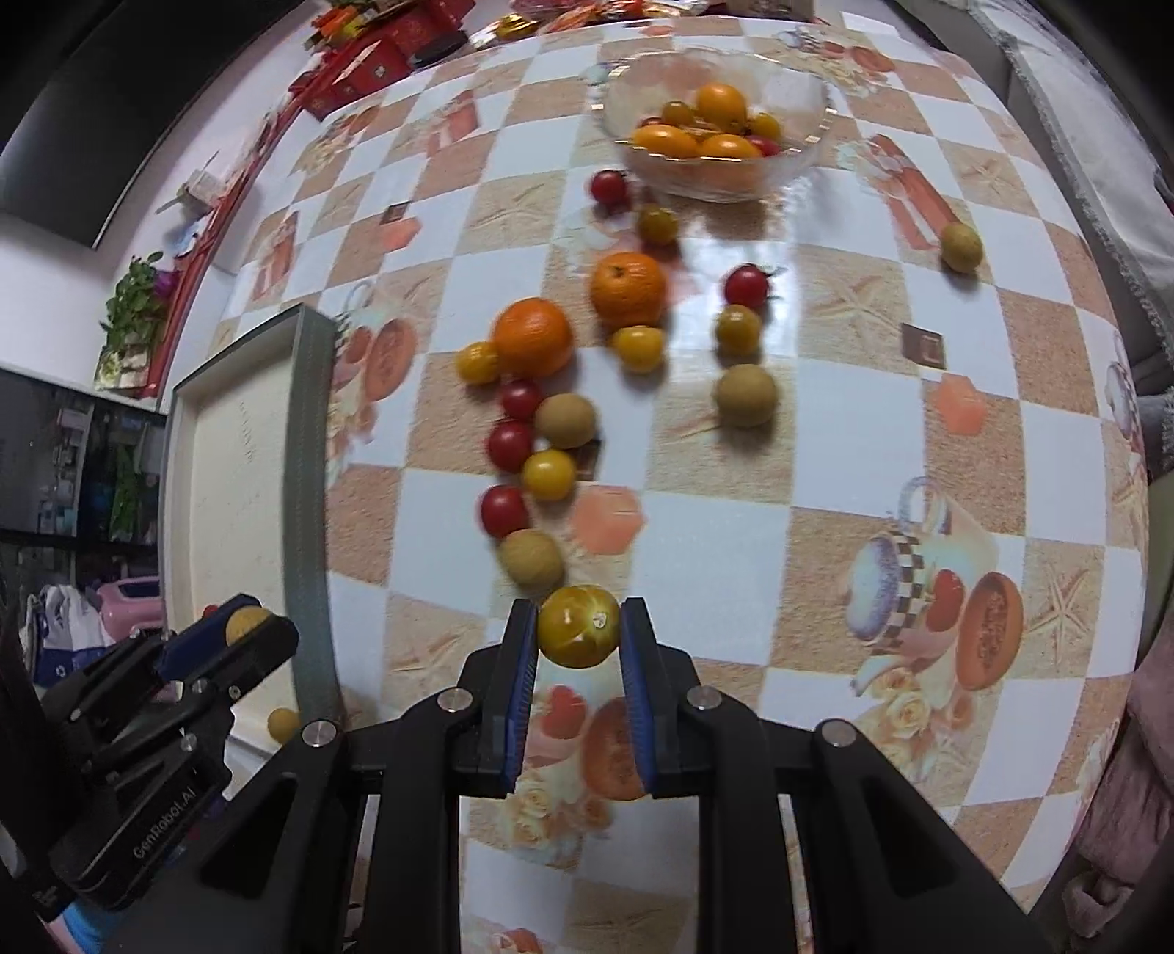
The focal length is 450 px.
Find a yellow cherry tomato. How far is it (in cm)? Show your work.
Position in the image: (548, 472)
Edges: (522, 474), (575, 474)
Size in pixels = 575 − 522 = 53 px
Actual size ≈ 2.2 cm
Distance from the camera = focal length × actual size / size in pixels = 450 × 2.2 / 53 = 18.7 cm
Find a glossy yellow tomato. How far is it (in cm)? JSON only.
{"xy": [739, 326], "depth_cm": 16.7}
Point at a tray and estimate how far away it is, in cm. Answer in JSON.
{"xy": [242, 505], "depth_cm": 26.8}
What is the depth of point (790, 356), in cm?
17.5
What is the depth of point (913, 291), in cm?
15.7
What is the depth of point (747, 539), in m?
0.173
